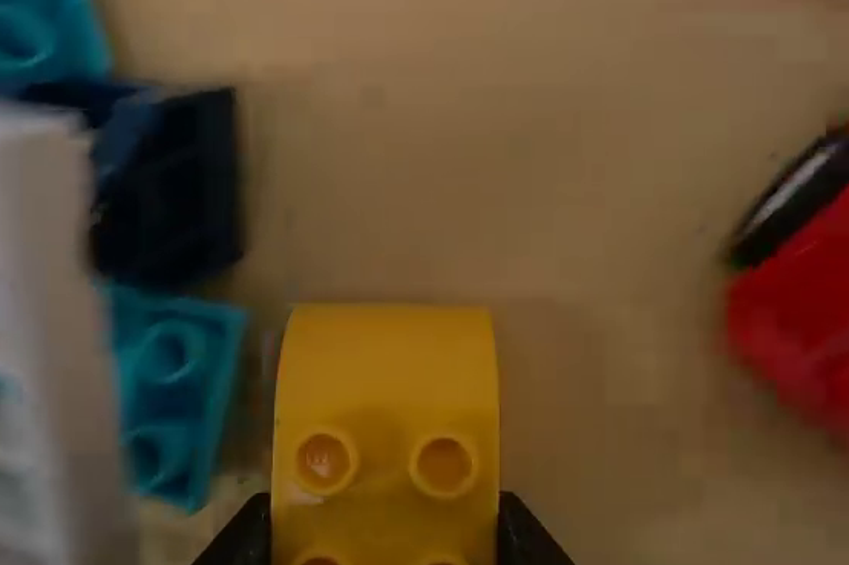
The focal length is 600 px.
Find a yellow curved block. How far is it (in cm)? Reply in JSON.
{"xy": [385, 473], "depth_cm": 8.5}
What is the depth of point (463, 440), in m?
0.08
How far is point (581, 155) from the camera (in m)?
0.10
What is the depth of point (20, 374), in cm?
7.7
